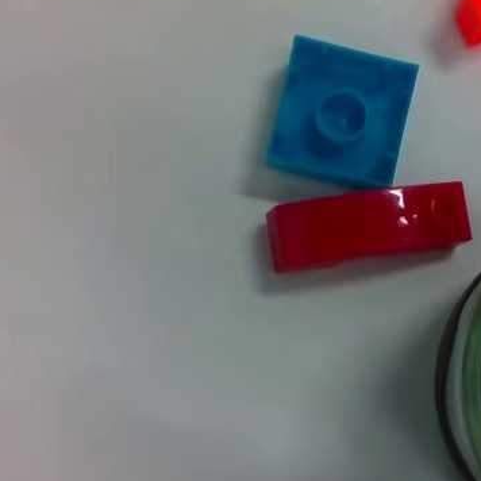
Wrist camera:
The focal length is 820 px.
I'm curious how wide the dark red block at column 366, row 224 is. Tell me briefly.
Around 1.7 centimeters across.
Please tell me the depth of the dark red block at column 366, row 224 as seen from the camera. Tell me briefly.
The dark red block at column 366, row 224 sits about 20.2 centimeters away.
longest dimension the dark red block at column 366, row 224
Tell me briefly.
Looks like 5.0 centimeters.
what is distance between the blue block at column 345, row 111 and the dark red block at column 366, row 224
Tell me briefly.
Estimated: 3.0 centimeters.
